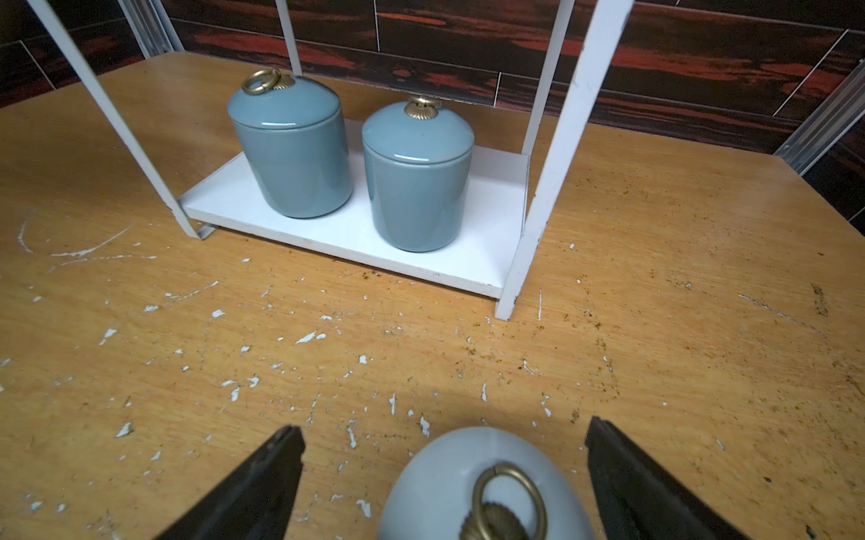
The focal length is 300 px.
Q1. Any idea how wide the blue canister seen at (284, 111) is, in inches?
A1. Maybe 2.9 in.

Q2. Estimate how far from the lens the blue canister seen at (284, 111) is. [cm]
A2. Its depth is about 20.4 cm.

